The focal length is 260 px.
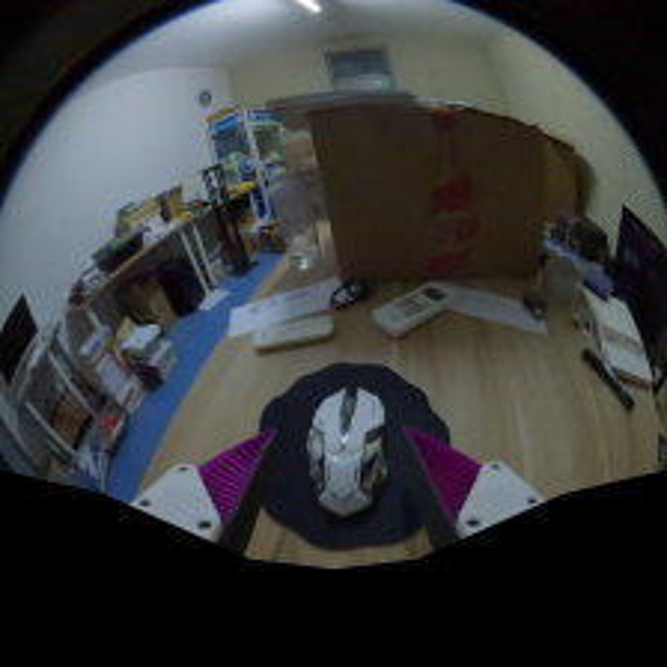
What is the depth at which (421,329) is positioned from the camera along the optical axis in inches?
13.87

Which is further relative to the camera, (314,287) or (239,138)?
(239,138)

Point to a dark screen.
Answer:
(638, 263)

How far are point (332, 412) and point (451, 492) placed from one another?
15.1 cm

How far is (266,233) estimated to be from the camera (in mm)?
2502

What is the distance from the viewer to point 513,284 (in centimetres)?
39.6

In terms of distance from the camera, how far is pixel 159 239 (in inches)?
62.75

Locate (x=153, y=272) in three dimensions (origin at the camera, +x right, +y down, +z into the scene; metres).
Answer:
(-1.523, -0.510, 1.763)

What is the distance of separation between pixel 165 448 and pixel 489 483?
0.35 meters

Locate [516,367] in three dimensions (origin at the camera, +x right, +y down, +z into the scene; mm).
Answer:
(230, 44, 266)

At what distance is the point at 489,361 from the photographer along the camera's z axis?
28.5cm

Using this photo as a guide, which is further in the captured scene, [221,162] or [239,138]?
[221,162]

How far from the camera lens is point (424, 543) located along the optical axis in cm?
15.1

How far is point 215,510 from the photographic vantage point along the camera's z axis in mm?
69

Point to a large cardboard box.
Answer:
(412, 180)

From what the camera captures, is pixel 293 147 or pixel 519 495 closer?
pixel 519 495

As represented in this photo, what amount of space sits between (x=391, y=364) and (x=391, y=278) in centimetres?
19.3

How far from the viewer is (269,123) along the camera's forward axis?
2.58 metres

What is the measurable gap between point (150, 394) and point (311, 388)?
5.039 feet

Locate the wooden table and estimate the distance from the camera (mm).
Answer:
(492,373), 270 mm
